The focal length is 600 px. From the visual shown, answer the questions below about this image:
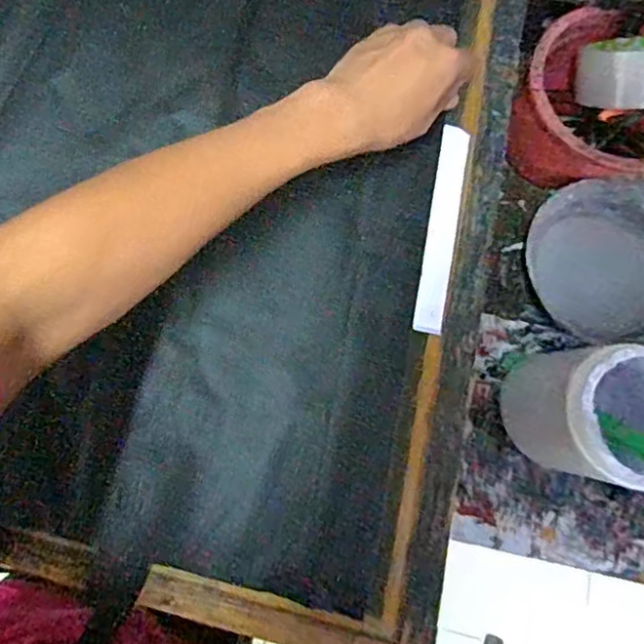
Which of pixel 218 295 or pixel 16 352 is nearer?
pixel 16 352

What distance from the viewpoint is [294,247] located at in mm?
452

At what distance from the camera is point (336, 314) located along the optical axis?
45.2cm

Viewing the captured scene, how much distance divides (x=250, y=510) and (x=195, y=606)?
2.74 inches

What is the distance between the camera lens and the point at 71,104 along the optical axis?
43.6 cm

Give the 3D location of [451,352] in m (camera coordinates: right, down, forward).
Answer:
(0.089, 0.018, 0.468)

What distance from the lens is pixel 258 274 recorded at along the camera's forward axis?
450mm

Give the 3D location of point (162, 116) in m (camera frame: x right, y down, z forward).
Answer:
(-0.126, -0.163, 0.444)

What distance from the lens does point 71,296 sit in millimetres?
273

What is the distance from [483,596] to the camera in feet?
4.667

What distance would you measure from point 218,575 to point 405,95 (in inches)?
13.35

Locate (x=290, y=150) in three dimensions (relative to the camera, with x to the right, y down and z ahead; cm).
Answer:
(-1.9, -10.2, 34.8)

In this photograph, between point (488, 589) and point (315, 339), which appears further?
point (488, 589)

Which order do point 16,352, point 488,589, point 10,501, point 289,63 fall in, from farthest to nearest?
1. point 488,589
2. point 289,63
3. point 10,501
4. point 16,352

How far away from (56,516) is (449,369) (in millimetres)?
295

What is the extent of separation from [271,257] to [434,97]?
6.28 inches

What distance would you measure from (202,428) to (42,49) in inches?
12.99

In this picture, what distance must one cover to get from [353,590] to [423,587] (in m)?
0.047

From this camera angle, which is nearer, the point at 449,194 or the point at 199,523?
the point at 199,523

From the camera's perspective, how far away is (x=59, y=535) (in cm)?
41.3

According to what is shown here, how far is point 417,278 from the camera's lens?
47.0 centimetres

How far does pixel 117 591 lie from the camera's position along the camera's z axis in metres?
0.416

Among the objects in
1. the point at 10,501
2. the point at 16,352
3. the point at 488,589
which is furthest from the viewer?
the point at 488,589
